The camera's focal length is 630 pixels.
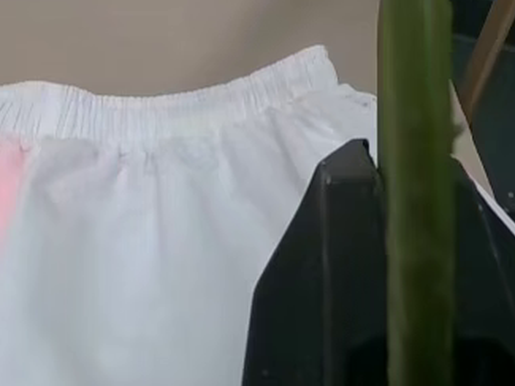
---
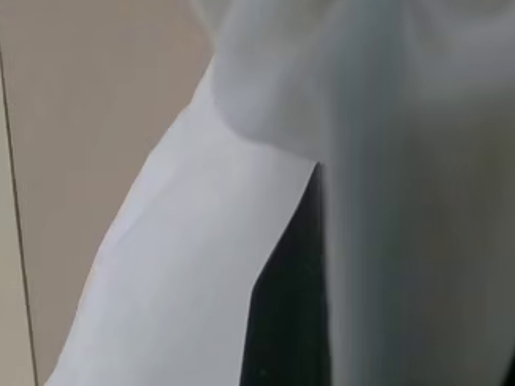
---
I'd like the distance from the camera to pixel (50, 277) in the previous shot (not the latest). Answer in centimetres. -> 25.7
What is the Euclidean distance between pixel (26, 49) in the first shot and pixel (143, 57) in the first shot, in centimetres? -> 6.5
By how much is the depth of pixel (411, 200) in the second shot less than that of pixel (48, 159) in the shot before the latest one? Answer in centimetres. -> 20.7
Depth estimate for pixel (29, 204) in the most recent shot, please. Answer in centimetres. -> 29.2
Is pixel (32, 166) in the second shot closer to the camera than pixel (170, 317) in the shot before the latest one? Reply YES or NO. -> NO
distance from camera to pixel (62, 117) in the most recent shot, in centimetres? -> 29.1
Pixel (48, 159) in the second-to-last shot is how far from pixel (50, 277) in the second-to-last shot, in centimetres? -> 6.0
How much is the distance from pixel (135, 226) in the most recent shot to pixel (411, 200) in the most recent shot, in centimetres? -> 18.7
